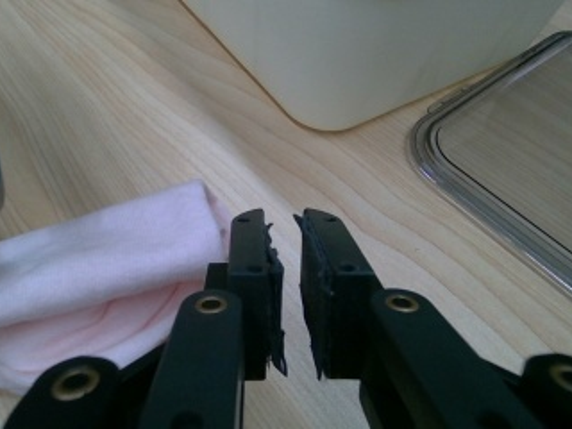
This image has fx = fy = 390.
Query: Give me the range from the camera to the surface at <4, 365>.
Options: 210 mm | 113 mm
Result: 113 mm
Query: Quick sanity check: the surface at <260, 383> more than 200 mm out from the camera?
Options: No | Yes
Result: No
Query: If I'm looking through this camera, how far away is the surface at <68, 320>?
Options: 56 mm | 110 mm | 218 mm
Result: 110 mm
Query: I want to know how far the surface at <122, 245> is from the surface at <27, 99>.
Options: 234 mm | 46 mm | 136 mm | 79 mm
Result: 136 mm
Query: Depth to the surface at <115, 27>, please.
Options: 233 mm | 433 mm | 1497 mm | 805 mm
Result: 233 mm
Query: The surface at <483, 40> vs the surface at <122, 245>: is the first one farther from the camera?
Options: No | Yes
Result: Yes
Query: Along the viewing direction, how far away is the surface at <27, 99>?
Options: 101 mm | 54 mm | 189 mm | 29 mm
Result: 189 mm
